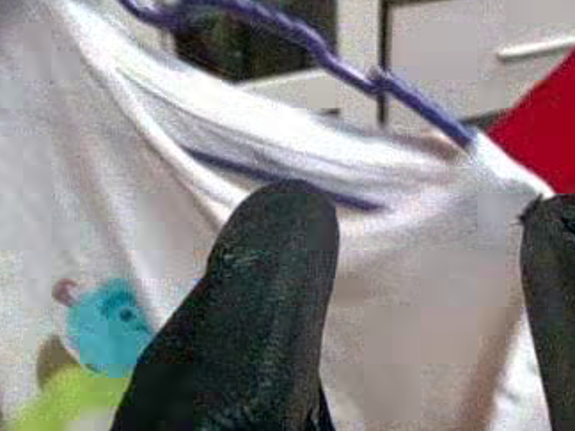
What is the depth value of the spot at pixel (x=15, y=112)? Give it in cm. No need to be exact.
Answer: Roughly 34 cm.
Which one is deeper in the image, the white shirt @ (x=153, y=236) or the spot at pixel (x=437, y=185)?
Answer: The white shirt @ (x=153, y=236).
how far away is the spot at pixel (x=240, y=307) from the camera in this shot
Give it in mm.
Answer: Roughly 72 mm.
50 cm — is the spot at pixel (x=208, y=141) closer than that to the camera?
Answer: Yes.
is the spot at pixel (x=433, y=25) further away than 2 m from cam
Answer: No.
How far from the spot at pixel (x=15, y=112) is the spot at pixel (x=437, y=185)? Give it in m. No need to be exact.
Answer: Roughly 0.20 m.
